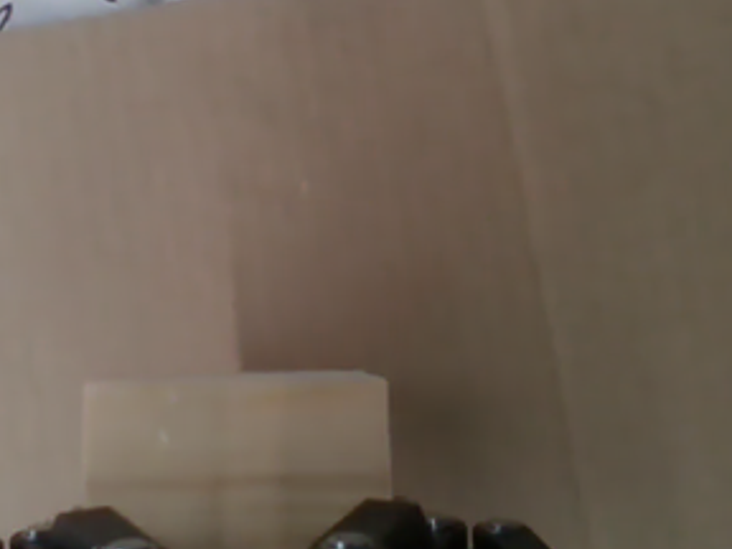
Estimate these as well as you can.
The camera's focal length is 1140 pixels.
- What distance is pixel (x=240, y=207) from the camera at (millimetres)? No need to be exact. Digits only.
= 318
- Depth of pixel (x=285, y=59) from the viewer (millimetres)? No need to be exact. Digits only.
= 318
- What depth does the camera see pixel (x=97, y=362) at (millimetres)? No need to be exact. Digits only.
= 317
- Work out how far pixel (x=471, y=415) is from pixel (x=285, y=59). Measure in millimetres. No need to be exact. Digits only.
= 111
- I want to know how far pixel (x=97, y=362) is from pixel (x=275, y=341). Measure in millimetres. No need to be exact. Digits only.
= 50
